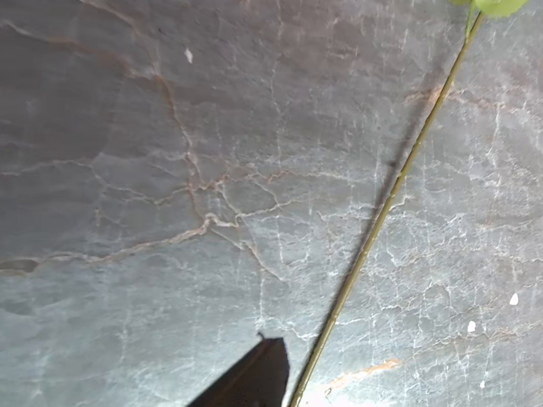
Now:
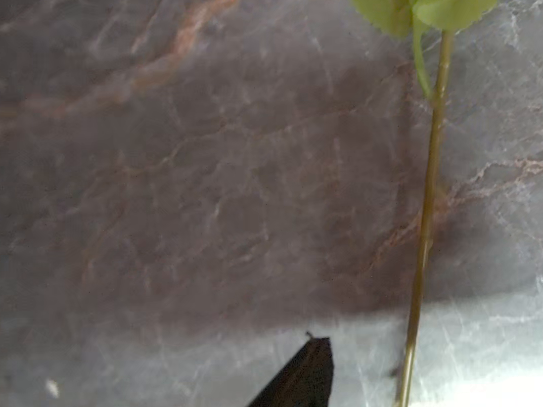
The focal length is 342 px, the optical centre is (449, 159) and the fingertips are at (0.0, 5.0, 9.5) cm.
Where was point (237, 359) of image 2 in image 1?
[316, 109]
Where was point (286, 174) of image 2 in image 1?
[377, 28]
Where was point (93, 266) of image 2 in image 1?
[250, 0]
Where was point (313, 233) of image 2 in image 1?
[379, 67]
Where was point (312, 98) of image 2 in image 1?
[402, 1]
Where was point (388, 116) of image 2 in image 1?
[433, 36]
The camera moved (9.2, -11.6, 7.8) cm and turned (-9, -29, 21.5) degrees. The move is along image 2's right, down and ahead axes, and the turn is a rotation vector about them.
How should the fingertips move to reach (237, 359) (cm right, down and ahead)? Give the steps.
Same point in image 1: (316, 109)
Lens distortion: small
Without the rotation = (316, 109) rotated by (9, 29, -21.5) degrees = (472, 77)
Shift in y = 77 − 359 = -282 px
Pixels from centre = 77 − 159 = -82 px
Depth = (focal length × move down − pixels from centre × move ahead) ÷ shift = (342 × (-11.6) − (-82) × 7.8) ÷ (-282) = (-3967.2 − (-639.6)) ÷ (-282) = -3327.6 ÷ (-282) = 11.8 cm
Right of the camera ≈ -7.3 cm
Down from the camera ≈ 6.5 cm
Offset = (right, down, depth) − fingertips = (-7.3, 6.5, 11.8) − (0.0, 5.0, 9.5) = (-7.3, 1.5, 2.3) cm
Would closing now pinch that exact spot? no
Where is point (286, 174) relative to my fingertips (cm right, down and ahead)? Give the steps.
Same point in image 1: (377, 28)
Lens distortion: small
Without the rotation = (377, 28) rotated by (9, 29, -21.5) degrees = (494, -30)
Shift in x = 494 − 286 = 208 px
Pixels from centre = 494 − 449 = 45 px
Depth = (focal length × move right − pixels from centre × move ahead) ÷ shift = (342 × 9.2 − 45 × 7.8) ÷ 208 = (3146.4 − 351) ÷ 208 = 2795.4 ÷ 208 = 13.4 cm
Right of the camera = (x − centre x) × depth ÷ focal length = (286 − 449) × 13.4 ÷ 342 = -6.4 cm
Down from the camera = (y − centre y) × depth ÷ focal length = (174 − 159) × 13.4 ÷ 342 = 0.6 cm
Offset = (right, down, depth) − fingertips = (-6.4, 0.6, 13.4) − (0.0, 5.0, 9.5) = (-6.4, -4.4, 3.9) cm
Would closing now pinch that exact spot? no
